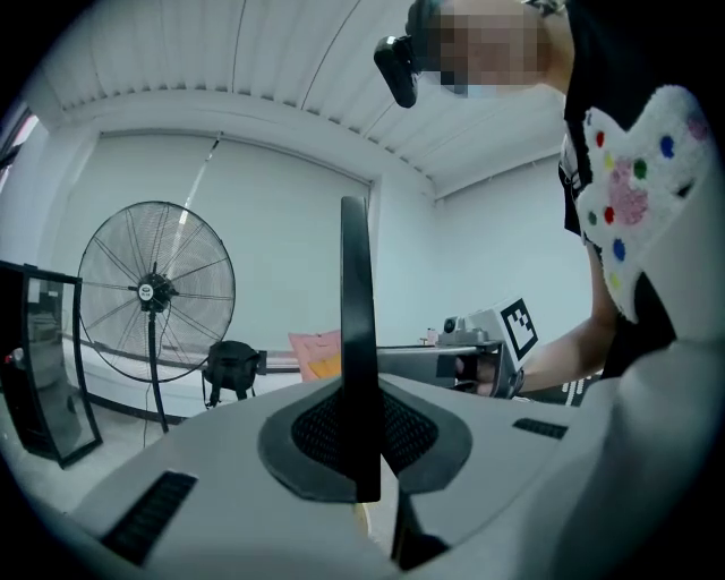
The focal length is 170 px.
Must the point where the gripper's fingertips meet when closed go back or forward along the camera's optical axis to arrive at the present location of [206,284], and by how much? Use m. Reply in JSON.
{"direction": "forward", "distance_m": 0.557}

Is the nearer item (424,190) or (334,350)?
(334,350)

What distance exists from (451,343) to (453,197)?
2.586m

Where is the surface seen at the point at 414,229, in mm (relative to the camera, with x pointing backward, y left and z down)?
(-1989, -673, -741)

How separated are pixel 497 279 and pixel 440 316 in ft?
2.695

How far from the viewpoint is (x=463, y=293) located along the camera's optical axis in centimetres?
184.4

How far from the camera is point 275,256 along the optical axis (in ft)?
4.578

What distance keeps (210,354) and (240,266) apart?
73.5 cm

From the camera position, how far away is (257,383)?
1154 millimetres

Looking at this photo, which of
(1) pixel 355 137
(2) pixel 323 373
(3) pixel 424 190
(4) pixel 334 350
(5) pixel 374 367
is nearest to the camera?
(5) pixel 374 367

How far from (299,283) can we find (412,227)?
147.6 cm

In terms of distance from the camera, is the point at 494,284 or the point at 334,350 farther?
the point at 494,284

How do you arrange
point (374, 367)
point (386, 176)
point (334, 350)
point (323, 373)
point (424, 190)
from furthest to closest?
1. point (424, 190)
2. point (386, 176)
3. point (334, 350)
4. point (323, 373)
5. point (374, 367)

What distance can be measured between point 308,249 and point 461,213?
1956 millimetres

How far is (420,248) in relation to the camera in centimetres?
202.6

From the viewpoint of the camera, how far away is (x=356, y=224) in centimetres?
10.9

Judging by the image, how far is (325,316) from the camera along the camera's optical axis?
160.8cm

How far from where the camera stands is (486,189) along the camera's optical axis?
1.659m

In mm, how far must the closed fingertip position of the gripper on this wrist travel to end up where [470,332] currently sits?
118

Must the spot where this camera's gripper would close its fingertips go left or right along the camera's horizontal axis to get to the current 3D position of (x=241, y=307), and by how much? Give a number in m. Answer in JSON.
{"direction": "left", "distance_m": 0.975}

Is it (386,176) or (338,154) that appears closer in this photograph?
(338,154)

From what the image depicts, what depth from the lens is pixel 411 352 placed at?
0.144 metres

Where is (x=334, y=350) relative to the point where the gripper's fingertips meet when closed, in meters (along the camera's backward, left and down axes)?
(-1.221, 0.208, 0.444)

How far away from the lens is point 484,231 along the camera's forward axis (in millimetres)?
1692

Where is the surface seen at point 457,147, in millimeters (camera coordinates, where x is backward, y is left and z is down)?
(-1476, -1127, -1638)

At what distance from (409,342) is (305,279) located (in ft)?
4.309

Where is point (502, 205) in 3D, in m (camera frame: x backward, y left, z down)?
(-1.507, -1.641, -0.964)
